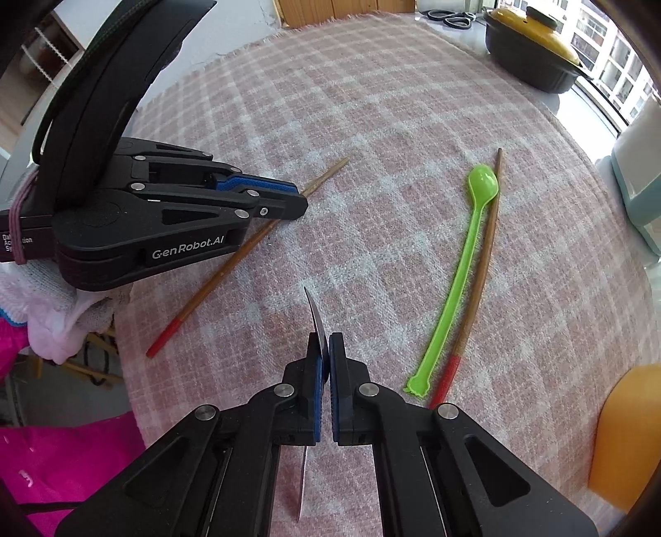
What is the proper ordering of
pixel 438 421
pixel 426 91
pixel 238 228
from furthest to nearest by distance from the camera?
1. pixel 426 91
2. pixel 238 228
3. pixel 438 421

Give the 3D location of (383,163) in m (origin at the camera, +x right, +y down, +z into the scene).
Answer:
(0.042, -0.080, 0.167)

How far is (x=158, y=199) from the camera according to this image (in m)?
0.09

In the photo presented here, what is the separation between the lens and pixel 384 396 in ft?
0.25

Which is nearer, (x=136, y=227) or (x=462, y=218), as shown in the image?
(x=136, y=227)

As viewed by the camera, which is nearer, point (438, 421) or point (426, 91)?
point (438, 421)

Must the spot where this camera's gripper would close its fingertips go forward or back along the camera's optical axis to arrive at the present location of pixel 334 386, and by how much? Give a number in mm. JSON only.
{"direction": "back", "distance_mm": 45}

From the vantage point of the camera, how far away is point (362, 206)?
0.16 metres

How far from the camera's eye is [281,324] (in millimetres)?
147

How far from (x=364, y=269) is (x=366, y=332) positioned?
37mm

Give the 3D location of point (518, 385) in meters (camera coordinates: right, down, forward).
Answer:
(0.120, 0.069, 0.113)

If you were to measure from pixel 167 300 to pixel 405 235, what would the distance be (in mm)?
175

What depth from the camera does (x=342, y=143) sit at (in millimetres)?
178

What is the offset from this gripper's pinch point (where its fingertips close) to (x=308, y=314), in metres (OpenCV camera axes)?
(-0.011, -0.013, 0.017)

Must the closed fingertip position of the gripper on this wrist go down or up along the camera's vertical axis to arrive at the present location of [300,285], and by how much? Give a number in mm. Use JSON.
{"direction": "up", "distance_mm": 30}

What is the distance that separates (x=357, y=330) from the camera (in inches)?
5.50

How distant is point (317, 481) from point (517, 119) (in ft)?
1.14

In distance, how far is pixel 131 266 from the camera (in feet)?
0.23

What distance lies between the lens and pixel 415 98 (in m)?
0.18

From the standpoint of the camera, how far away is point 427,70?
0.645 feet

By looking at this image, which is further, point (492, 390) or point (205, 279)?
point (205, 279)

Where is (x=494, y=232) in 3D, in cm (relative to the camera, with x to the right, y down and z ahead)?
(11.0, -2.7, 13.8)

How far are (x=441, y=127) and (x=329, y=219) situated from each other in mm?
129

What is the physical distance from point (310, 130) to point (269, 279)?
0.13 meters

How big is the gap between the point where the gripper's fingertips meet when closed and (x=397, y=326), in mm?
41

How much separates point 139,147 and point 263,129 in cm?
12.4

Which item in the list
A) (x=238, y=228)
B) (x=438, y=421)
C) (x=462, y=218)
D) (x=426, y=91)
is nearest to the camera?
(x=438, y=421)
